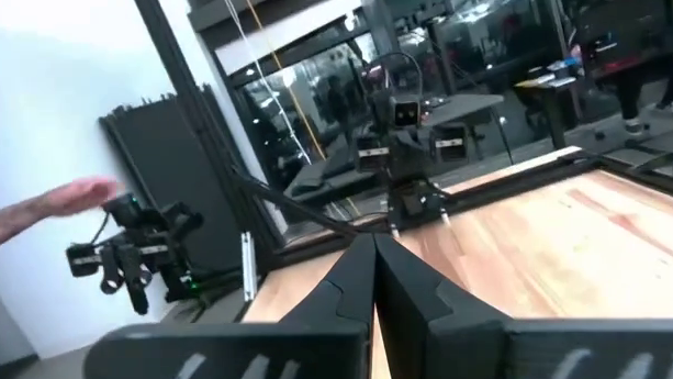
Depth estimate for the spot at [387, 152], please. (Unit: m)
About 0.580 metres.
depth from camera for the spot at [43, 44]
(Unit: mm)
About 2528 millimetres.
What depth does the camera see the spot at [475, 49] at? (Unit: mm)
About 3152 millimetres.
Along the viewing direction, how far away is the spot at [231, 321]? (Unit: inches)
About 26.4 inches.
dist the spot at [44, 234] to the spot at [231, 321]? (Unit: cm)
About 275.2 centimetres.
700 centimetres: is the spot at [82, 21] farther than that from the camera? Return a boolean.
False
